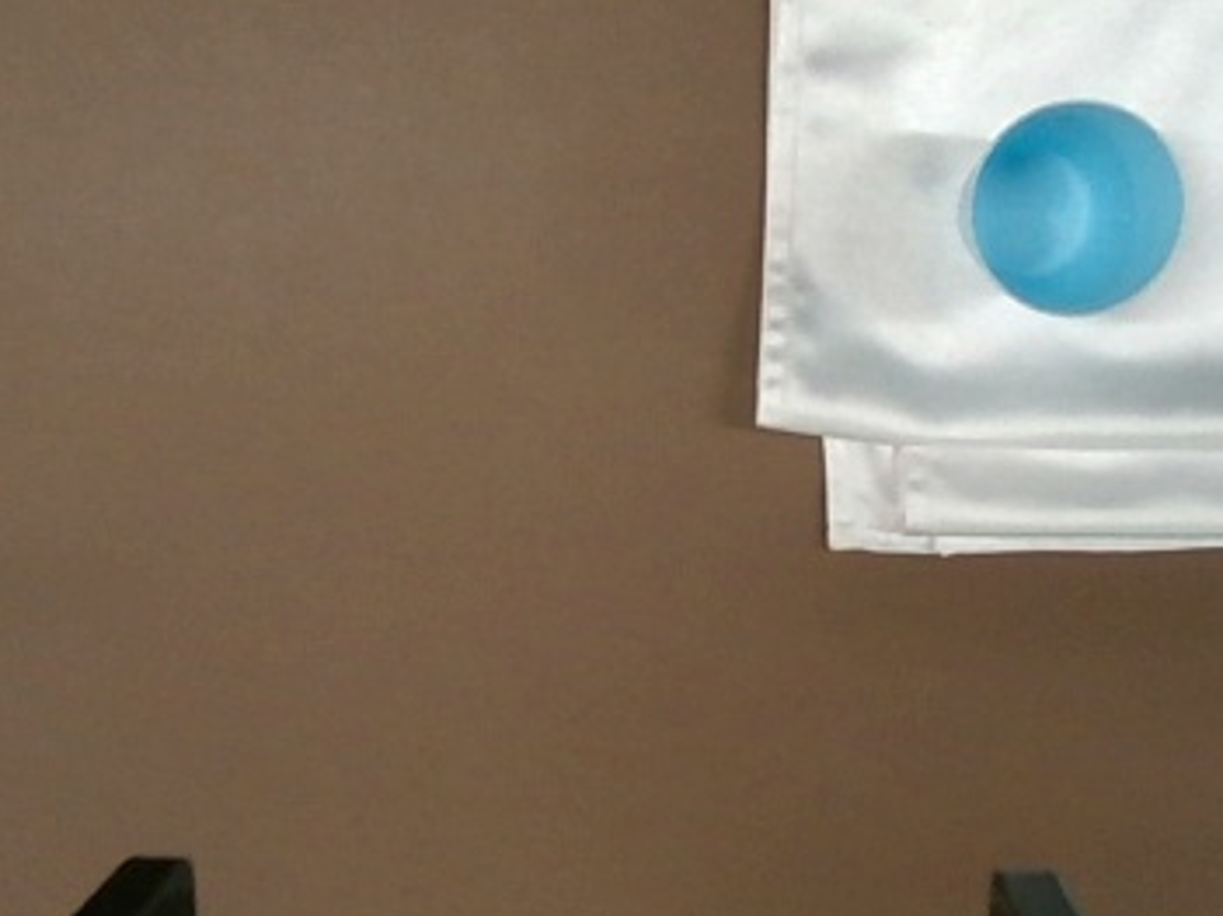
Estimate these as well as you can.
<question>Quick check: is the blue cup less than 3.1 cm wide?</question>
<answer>no</answer>
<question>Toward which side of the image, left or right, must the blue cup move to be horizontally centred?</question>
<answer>left</answer>
